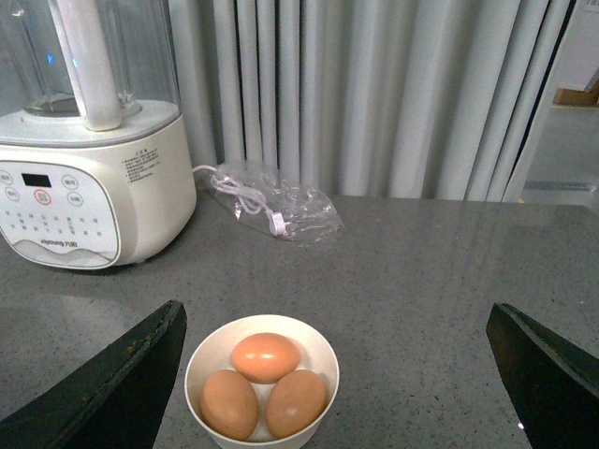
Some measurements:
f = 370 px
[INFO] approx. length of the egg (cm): 6
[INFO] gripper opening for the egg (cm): 4
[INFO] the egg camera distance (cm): 31
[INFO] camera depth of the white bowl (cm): 29
